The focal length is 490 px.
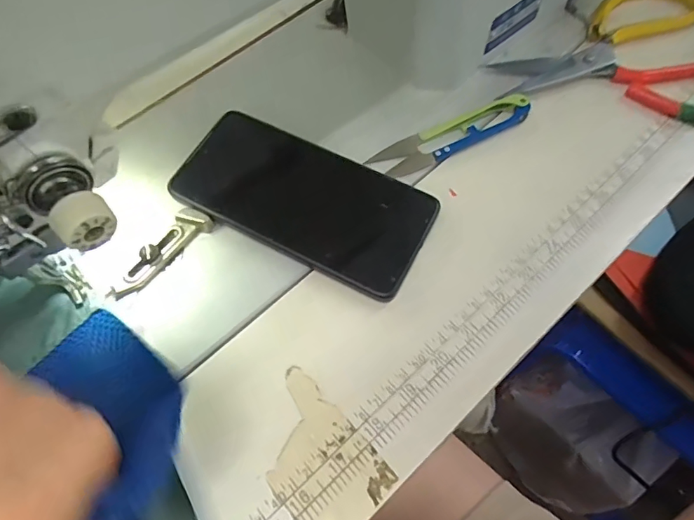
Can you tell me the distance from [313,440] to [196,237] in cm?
14.6

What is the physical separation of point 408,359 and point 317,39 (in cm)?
25.6

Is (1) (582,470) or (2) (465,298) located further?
(1) (582,470)

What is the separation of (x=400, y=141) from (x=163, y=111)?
0.582 ft

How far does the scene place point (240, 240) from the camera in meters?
0.309

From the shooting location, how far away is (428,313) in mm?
287

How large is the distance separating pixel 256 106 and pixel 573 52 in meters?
0.235

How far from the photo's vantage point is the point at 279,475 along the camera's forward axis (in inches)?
9.90

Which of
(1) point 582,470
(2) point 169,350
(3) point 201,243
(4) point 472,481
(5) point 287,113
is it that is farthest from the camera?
(1) point 582,470

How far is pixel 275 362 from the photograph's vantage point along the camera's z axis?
0.275m

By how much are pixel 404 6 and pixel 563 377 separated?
0.542 metres

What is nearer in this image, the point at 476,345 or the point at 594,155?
the point at 476,345

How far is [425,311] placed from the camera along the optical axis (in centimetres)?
28.7

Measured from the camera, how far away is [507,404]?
2.453 ft

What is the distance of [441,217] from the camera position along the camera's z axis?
31.3cm

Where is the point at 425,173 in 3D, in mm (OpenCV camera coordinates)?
(53, -58, 324)

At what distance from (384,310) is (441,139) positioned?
0.418 ft

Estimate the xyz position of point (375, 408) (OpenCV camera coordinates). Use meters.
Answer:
(0.015, 0.081, 0.264)

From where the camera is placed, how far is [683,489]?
0.703 metres

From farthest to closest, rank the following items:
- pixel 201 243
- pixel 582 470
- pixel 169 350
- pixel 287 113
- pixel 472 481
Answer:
pixel 582 470
pixel 472 481
pixel 287 113
pixel 201 243
pixel 169 350

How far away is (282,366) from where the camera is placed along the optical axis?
0.275 m

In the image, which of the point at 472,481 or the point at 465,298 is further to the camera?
the point at 472,481

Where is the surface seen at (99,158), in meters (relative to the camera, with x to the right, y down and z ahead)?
(-0.118, -0.048, 0.231)
